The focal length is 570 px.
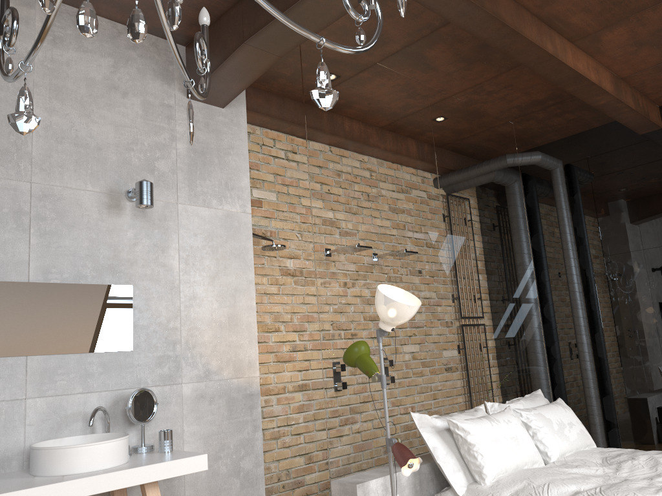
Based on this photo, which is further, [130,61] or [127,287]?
[130,61]

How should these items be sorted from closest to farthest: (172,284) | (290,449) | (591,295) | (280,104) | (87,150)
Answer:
(87,150), (172,284), (290,449), (280,104), (591,295)

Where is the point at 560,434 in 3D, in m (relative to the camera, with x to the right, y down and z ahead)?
(1.60, 1.30, 3.98)

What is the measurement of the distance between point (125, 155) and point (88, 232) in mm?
549

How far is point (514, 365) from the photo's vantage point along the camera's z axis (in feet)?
16.1

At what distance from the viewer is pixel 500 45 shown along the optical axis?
3807 mm

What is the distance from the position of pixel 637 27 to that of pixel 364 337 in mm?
2978

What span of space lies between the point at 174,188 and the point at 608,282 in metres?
4.45

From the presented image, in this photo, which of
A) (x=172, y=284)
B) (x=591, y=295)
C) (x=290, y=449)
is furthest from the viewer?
(x=591, y=295)

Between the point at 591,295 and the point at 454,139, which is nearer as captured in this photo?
the point at 454,139

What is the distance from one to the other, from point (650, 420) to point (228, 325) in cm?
424

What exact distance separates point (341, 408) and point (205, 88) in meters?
2.29

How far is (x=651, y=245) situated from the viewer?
219 inches

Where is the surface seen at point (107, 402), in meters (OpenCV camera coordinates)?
(-1.22, 0.84, 3.14)

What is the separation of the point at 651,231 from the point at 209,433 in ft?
15.0

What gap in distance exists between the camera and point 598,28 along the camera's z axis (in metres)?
4.10

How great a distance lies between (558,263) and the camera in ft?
20.4

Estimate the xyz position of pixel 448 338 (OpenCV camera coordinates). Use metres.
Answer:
(0.89, 0.69, 4.34)

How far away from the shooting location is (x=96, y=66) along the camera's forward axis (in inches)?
136

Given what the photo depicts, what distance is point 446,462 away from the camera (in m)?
3.40

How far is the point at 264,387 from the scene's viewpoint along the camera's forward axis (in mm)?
4374

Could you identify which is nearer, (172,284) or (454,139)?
(172,284)

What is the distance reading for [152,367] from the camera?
3353 millimetres
